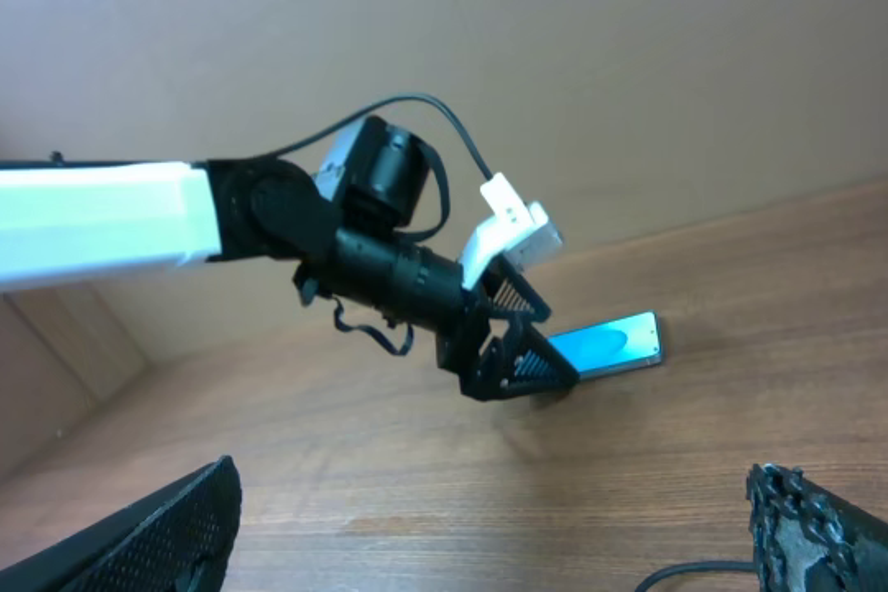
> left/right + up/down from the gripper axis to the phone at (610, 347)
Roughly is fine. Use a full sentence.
The alignment correction needed for the phone at (610, 347) in the gripper's own frame is 9 centimeters to the right and 15 centimeters down.
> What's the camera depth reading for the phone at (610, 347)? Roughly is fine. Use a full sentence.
The picture puts the phone at (610, 347) at a depth of 43 centimeters.
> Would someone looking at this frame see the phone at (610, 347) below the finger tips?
No.
